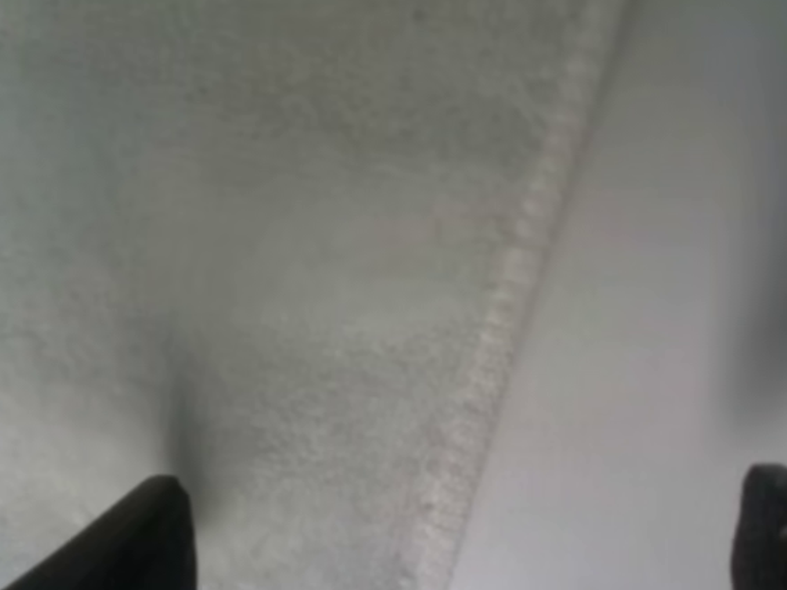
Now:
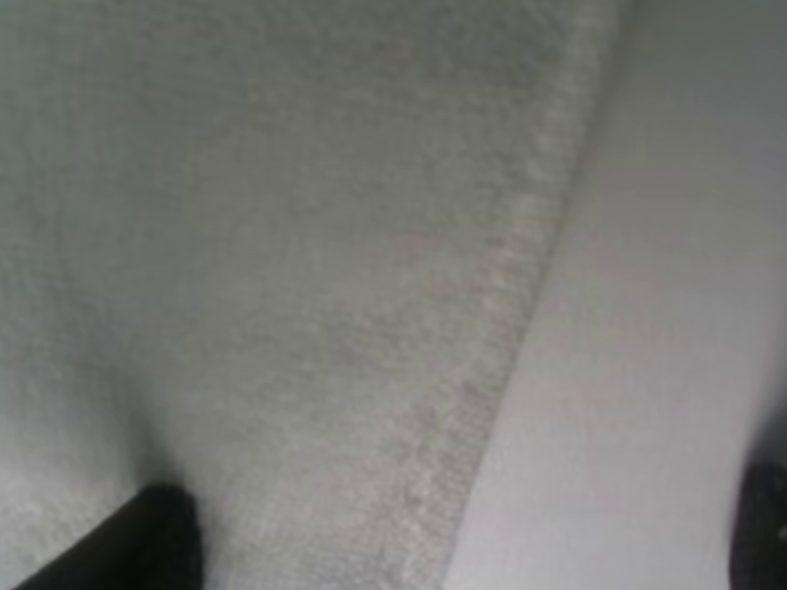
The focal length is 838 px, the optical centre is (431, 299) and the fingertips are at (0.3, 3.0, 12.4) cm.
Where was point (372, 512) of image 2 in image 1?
[387, 522]
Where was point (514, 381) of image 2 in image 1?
[510, 395]
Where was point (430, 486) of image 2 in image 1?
[440, 493]
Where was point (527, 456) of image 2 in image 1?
[521, 465]
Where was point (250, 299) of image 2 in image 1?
[286, 328]
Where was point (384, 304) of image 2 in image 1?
[396, 335]
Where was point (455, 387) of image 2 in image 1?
[457, 407]
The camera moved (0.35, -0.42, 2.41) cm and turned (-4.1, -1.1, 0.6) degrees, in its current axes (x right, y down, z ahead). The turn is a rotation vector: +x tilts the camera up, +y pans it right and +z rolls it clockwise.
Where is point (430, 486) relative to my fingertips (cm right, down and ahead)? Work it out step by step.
Same point in image 1: (440, 493)
Lens distortion: small
With the camera's turn undone = (440, 493) rotated by (4.1, 1.1, -0.6) degrees = (458, 431)
Parallax in y = 431 - 486 = -55 px
Pixels from centre = 431 - 299 = 132 px
Depth = (focal length * move down - pixels from centre * move ahead) / parallax = (838 * (-0.42) - 132 * 2.41) / (-55) = (-351.96 - 318.12) / (-55) = -670.08 / (-55) = 12.2 cm
Right of the camera = (x - centre x) * depth / focal length = (430 - 431) * 12.2 / 838 = 0.0 cm
Down from the camera = (y - centre y) * depth / focal length = (486 - 299) * 12.2 / 838 = 2.7 cm
Offset = (right, down, depth) - fingertips = (0.0, 2.7, 12.2) - (0.3, 3.0, 12.4) = (-0.3, -0.3, -0.2) cm
Would the fingertips close on that exact spot? yes
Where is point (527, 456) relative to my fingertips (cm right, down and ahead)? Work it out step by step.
Same point in image 1: (521, 465)
Lens distortion: small
With the camera's turn undone = (521, 465) rotated by (4.1, 1.1, -0.6) degrees = (538, 403)
Parallax in y = 403 - 456 = -53 px
Pixels from centre = 403 - 299 = 104 px
Depth = (focal length * move down - pixels from centre * move ahead) / parallax = (838 * (-0.42) - 104 * 2.41) / (-53) = (-351.96 - 250.64) / (-53) = -602.6 / (-53) = 11.4 cm
Right of the camera = (x - centre x) * depth / focal length = (527 - 431) * 11.4 / 838 = 1.3 cm
Down from the camera = (y - centre y) * depth / focal length = (456 - 299) * 11.4 / 838 = 2.1 cm
Offset = (right, down, depth) - fingertips = (1.3, 2.1, 11.4) - (0.3, 3.0, 12.4) = (1.0, -0.9, -1.0) cm
Would the fingertips close on that exact spot? maybe
